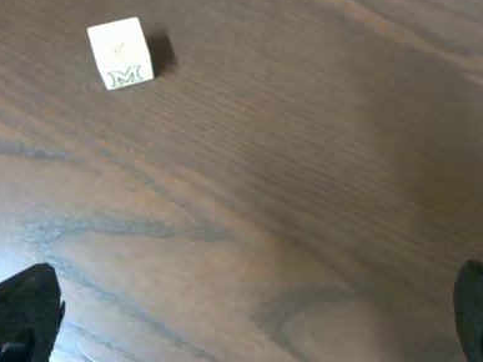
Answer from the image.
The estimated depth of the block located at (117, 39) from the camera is 23.9 cm.
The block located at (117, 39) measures 2.9 cm across.
